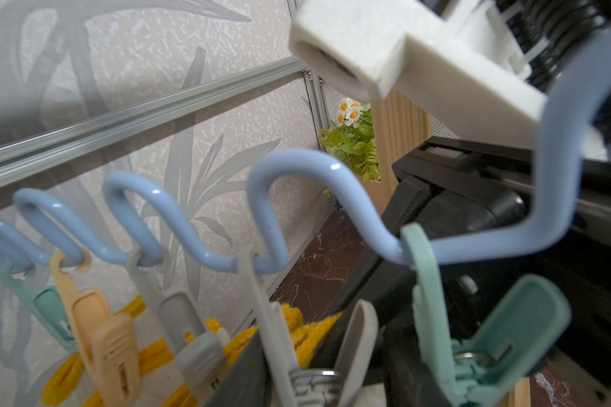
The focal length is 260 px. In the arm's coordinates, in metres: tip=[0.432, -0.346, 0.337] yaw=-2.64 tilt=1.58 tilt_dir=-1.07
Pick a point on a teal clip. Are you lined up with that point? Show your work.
Teal clip: pixel (477, 367)
Spot straight below the gripper: (328, 338)
Gap right in the picture ≈ 0.045 m
Gap up in the picture ≈ -0.016 m
Picture right, in the arm's axes = (cos(yaw), sin(yaw)) = (cos(-2.64), sin(-2.64)) = (-0.877, -0.481)
Picture up, in the arm's axes = (-sin(yaw), cos(yaw)) = (0.481, -0.877)
Move = gap right × picture right + gap up × picture up = 0.045 × (-0.877, -0.481) + (-0.016) × (0.481, -0.877) = (-0.047, -0.008) m
Goal = tip + move = (0.432, -0.346) + (-0.047, -0.008) = (0.385, -0.354) m
Distance to move = √((-0.047)² + (-0.008)²) = 0.048 m
Lined up (within 0.02 m)? 0.048 ≥ 0.02, so no
